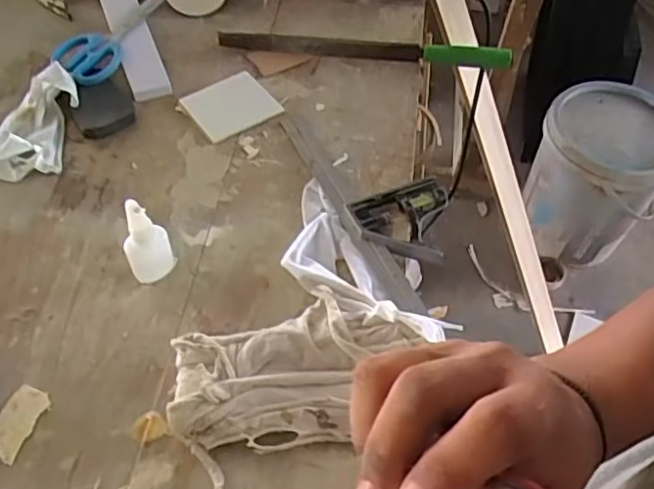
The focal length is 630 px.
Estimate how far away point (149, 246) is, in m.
0.55
